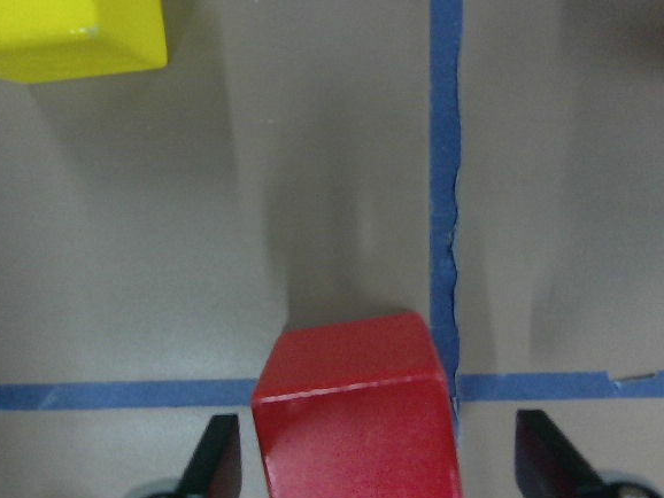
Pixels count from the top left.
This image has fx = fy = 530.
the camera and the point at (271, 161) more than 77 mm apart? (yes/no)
yes
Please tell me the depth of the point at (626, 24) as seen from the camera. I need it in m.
~0.158 m
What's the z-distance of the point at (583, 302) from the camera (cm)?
~17.4 cm
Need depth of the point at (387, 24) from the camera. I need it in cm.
~16.1 cm
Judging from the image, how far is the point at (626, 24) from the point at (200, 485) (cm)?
~17.2 cm
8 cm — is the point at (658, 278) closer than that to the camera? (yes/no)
no
